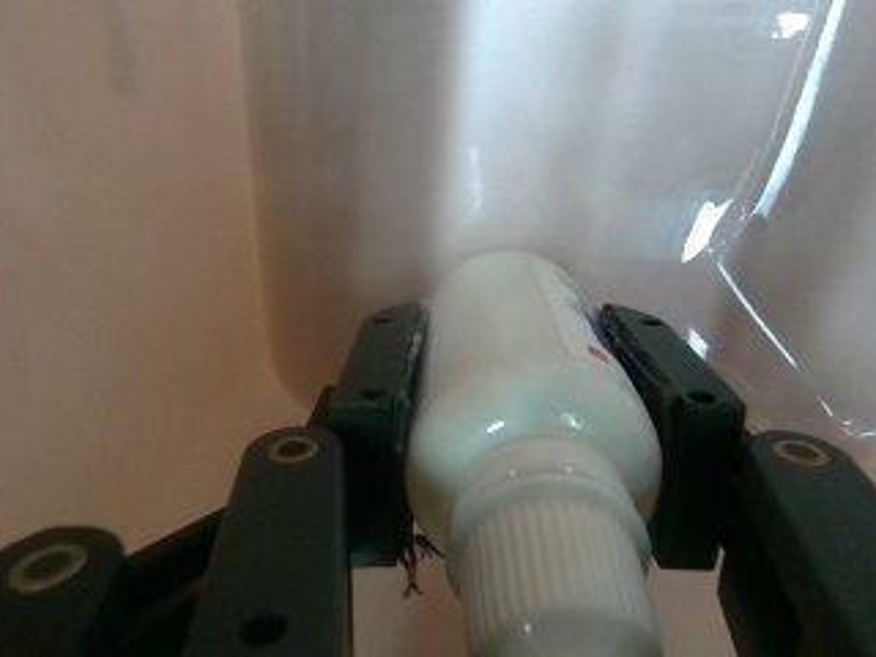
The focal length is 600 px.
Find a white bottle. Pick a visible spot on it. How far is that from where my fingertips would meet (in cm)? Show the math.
Where the fingertips would meet: at (497, 362), depth ≈ 11.2 cm
White bottle: at (535, 458), depth ≈ 6.6 cm
Ahead = object depth − fingertip depth = 6.6 − 11.2 = -4.6 cm
Right of the fingertips ≈ 0.1 cm
Down from the fingertips ≈ 0.8 cm
Distance = √(ahead² + right² + down²) = √((-4.6)² + 0.1² + 0.8²) = 4.7 cm
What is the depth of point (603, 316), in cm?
10.3
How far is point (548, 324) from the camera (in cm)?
8.0
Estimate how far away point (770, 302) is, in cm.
11.9
